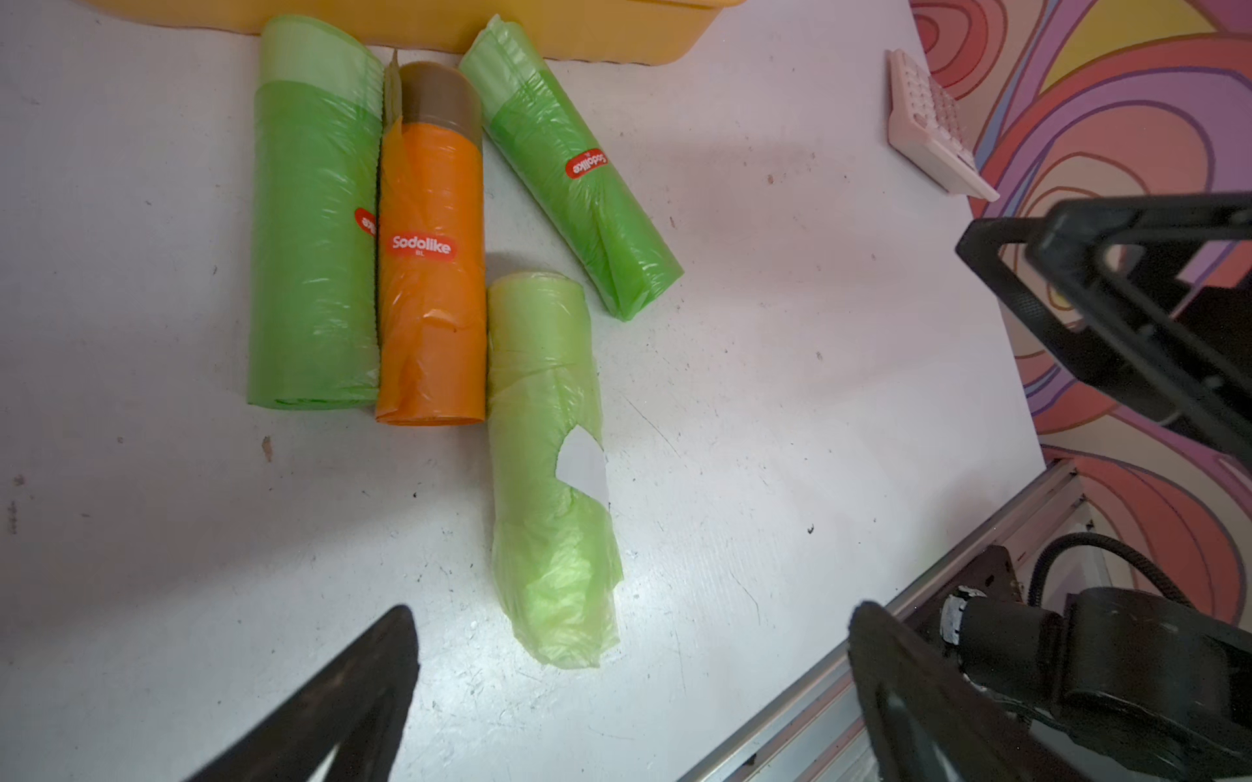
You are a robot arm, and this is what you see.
> Taking depth into account, what's the distance between the darker green roll at (311, 259) and the angled green roll at (575, 184)? Measure in millimetres.
120
> I'd like the real length of the orange roll at (432, 304), please. Measure in millimetres.
148
> Is the angled green roll at (575, 184) nearer to the camera than the darker green roll at (311, 259), or the other way round?
darker green roll
